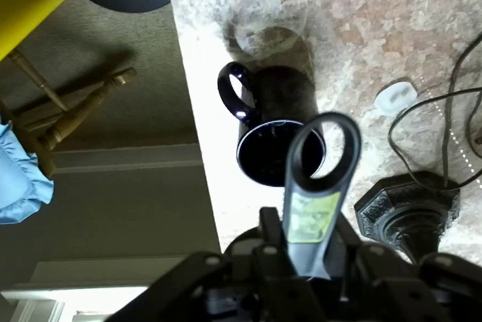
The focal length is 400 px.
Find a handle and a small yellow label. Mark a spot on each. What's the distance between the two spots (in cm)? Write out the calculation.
Handle: pixel (234, 69), depth ≈ 38.8 cm
Small yellow label: pixel (311, 208), depth ≈ 13.7 cm
Gap in the image plane ≈ 12.8 cm
Depth gap = 38.8 − 13.7 = 25.1 cm
Total distance = √(gap in the image plane² + depth gap²) = √(12.8² + 25.1²) = 28.2 cm
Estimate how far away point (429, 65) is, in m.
0.397
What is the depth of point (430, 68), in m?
0.399
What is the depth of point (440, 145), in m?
0.465
